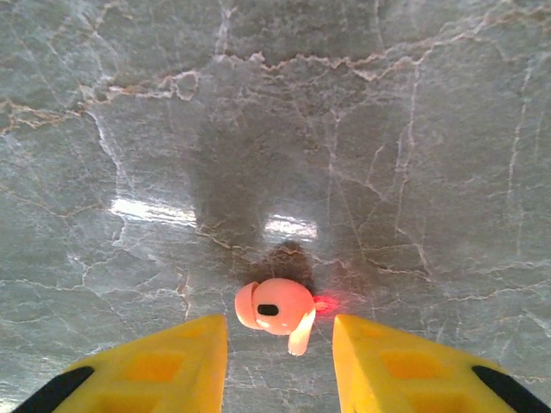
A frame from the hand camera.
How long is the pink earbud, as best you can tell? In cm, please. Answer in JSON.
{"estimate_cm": 2.5}
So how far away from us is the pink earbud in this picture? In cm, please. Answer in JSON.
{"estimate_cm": 9.0}
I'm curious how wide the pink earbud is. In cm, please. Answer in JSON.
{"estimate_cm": 1.5}
